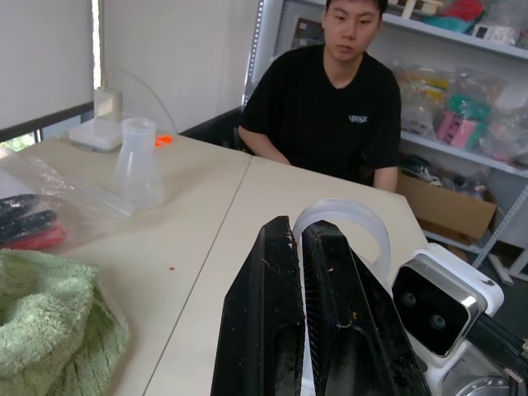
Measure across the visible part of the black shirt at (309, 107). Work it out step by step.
Real size ≈ 46.8 cm
Edges: (251, 98), (399, 123)
Size in pixels = sqrt((399 - 251)^2 + (123 - 98)^2) = 150 px
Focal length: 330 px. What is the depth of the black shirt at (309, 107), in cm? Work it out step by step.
Depth = focal length * real size / size in pixels = 330 * 46.8 / 150 = 103.0 cm
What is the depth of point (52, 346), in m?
0.253
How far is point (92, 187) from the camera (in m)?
0.466
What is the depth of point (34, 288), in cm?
31.6
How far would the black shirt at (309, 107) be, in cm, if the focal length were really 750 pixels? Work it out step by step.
Depth = focal length * real size / size in pixels = 750 * 46.8 / 150 = 234.0 cm
